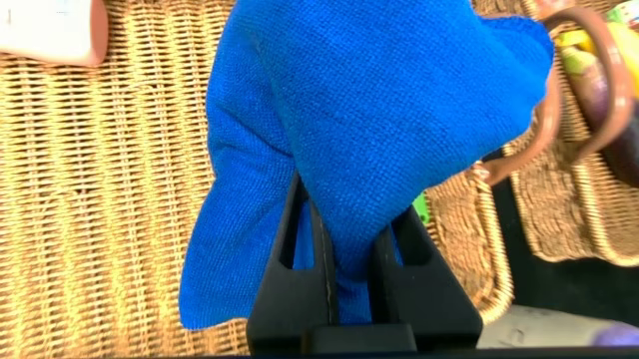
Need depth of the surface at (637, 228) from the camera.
33.9 centimeters
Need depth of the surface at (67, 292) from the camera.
21.2 centimeters
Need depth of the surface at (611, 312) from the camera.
32.0 centimeters
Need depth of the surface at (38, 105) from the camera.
22.5 centimeters
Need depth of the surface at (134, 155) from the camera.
23.7 centimeters
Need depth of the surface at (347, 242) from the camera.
9.3 centimeters
